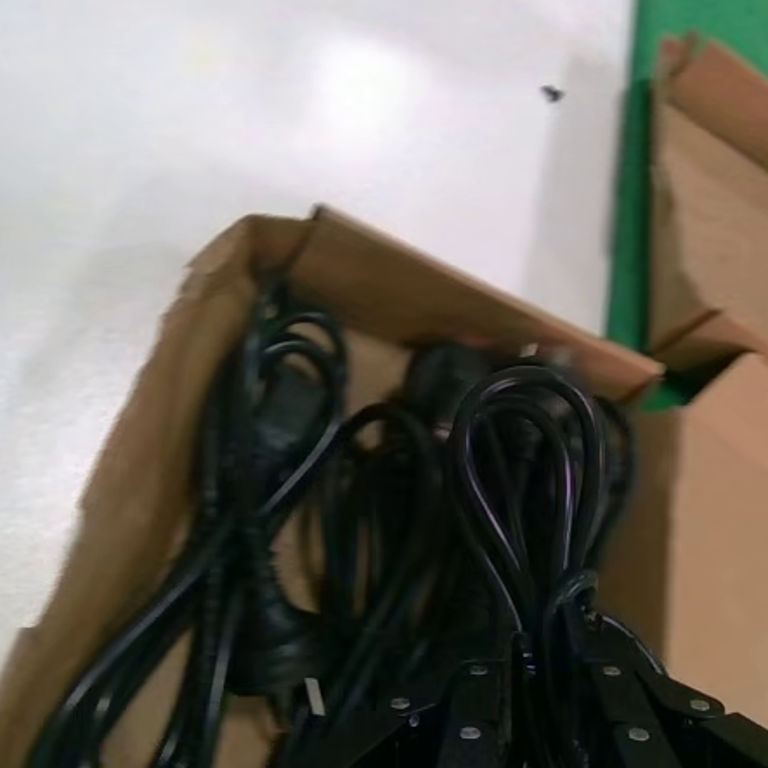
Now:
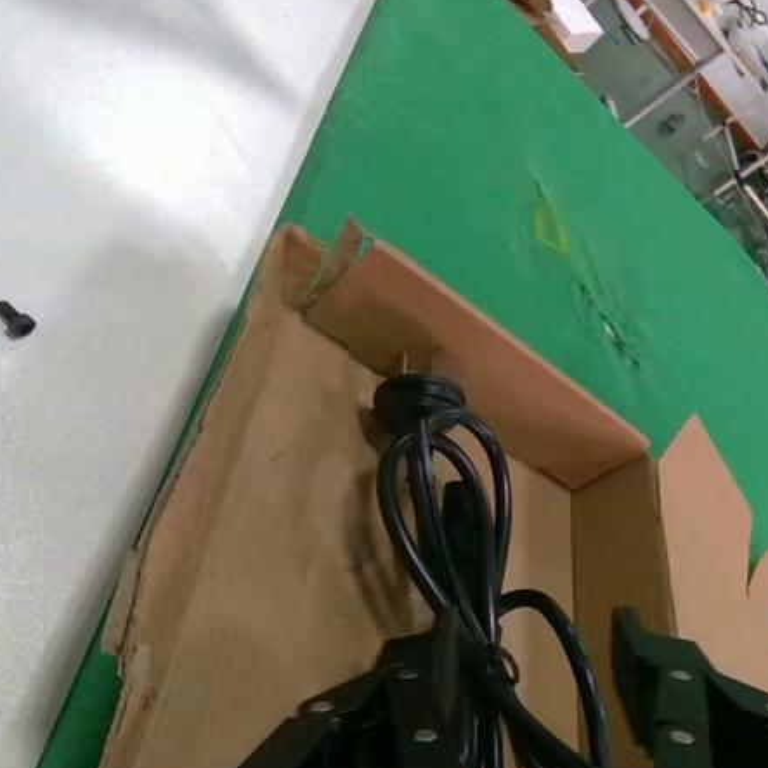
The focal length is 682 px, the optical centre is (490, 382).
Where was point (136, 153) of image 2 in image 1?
[566, 7]
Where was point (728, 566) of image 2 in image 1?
out of view
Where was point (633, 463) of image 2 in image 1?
out of view
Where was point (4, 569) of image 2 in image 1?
[580, 195]
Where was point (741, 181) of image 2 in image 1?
out of view
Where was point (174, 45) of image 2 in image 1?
out of view
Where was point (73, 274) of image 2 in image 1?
[563, 72]
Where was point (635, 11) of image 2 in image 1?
out of view
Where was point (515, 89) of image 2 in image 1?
out of view
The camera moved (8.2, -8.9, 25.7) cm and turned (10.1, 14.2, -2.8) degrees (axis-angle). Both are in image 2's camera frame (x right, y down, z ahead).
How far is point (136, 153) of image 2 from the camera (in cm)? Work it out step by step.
Same point in image 1: (566, 7)
Lens distortion: small
With the camera's turn undone = (566, 7) rotated by (-10.1, -14.2, 2.8) degrees = (411, 151)
Parallax in x = 411 - 136 = 275 px
Pixels from centre = 411 - 490 = -79 px
Depth = (focal length × move right - pixels from centre × move ahead) / parallax = (682 × 8.2 - (-79) × 25.7) / 275 = (5592.4 - (-2030.3)) / 275 = 7622.7 / 275 = 27.7 cm
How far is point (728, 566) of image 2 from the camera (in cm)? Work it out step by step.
Same point in image 1: out of view, so can't triangulate
Estimated depth ≈ 41.5 cm
